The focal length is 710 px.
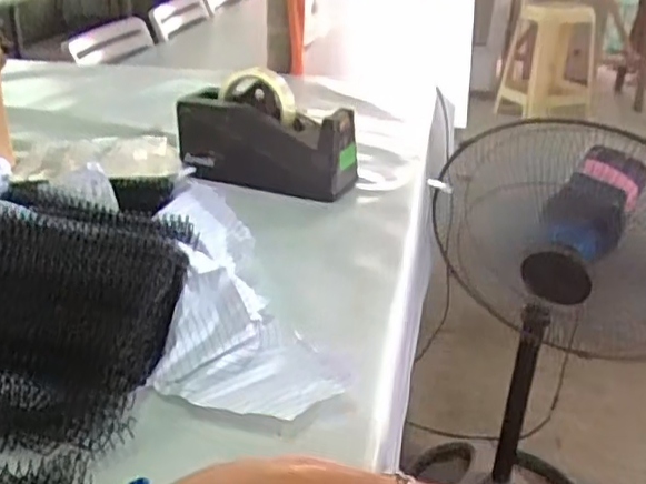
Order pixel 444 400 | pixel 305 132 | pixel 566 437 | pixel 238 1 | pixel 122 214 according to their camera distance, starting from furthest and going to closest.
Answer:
1. pixel 238 1
2. pixel 444 400
3. pixel 566 437
4. pixel 305 132
5. pixel 122 214

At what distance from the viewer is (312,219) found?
0.72 meters

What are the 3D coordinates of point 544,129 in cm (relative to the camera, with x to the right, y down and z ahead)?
(27.9, -14.3, 91.3)

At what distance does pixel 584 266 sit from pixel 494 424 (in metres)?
0.76

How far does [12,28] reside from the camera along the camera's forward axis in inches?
94.24

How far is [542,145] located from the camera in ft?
3.05

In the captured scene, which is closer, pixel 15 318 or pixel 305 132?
pixel 15 318

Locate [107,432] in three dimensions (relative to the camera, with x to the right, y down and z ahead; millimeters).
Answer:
(-130, 115, 420)

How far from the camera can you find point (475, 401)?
1.65 meters

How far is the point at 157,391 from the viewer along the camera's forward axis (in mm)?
467

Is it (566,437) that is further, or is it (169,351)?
(566,437)

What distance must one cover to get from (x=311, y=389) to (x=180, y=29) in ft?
5.88

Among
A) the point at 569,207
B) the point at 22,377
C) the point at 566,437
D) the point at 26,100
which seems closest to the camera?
the point at 22,377

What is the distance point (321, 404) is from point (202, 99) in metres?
0.45

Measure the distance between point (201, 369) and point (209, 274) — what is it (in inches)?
3.09

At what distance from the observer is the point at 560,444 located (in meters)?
1.46

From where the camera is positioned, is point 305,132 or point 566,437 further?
point 566,437

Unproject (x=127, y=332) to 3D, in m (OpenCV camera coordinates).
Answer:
(-0.126, 0.058, 0.450)

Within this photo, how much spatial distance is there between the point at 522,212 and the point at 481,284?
0.19m

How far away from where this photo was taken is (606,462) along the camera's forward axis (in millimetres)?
1450

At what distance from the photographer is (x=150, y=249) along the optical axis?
1.712ft

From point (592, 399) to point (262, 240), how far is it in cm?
116.3

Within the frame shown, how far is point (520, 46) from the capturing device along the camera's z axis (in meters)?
2.78
